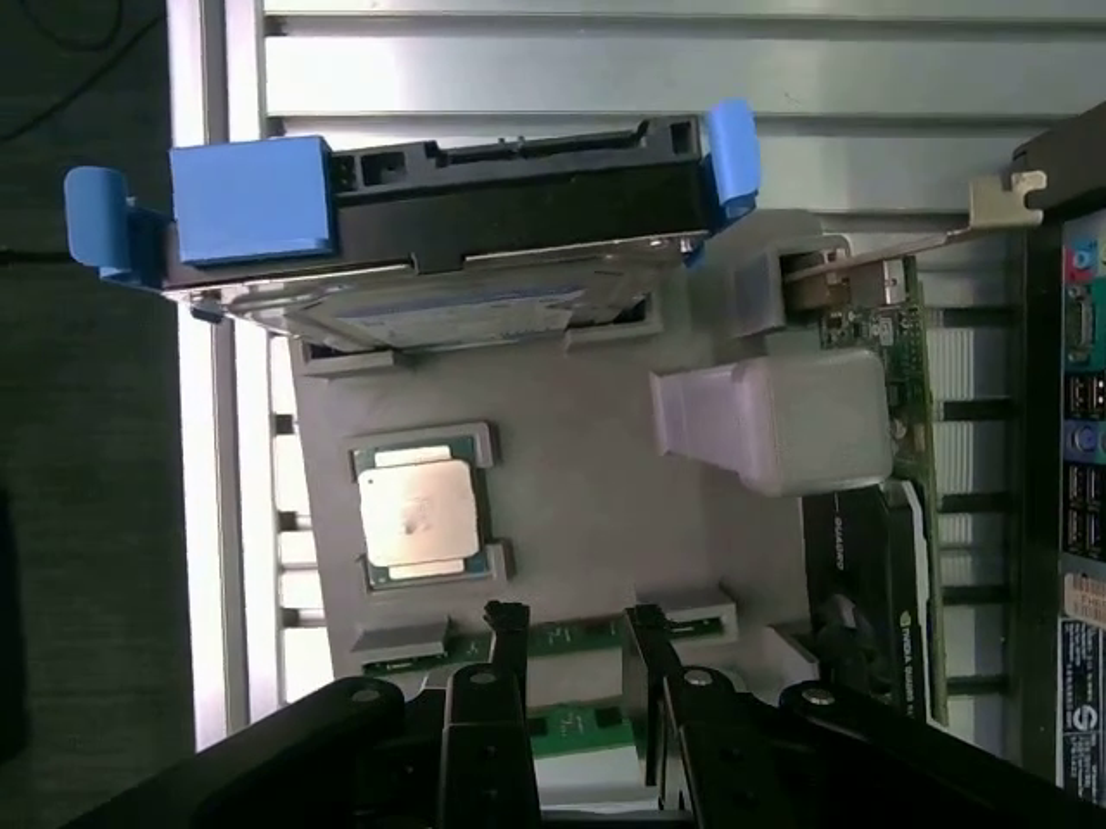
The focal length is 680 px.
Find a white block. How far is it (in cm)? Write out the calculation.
Pixel: (778, 422)
Edges: (764, 356), (780, 496)
Apparent size = √((780 - 764)² + (496 - 356)²) = 141 px
Real size ≈ 2.9 cm
Distance from the camera = focal length · real size / apparent size = 680 · 2.9 / 141 = 14.0 cm
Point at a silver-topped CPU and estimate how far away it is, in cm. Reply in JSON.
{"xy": [417, 518], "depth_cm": 25.6}
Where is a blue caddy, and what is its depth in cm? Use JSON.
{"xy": [450, 225], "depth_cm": 12.1}
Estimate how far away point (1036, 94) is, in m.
0.287
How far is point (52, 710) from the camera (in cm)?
110.7
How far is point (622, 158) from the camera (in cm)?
12.1
